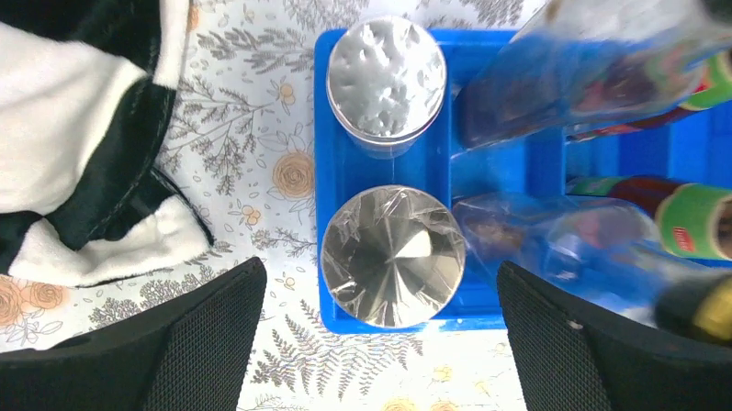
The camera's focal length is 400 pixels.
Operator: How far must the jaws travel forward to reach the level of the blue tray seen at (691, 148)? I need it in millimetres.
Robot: 188
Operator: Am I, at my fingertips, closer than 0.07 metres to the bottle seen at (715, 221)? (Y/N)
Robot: N.
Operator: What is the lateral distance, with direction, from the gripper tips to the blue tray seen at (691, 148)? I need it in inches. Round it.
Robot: right by 11
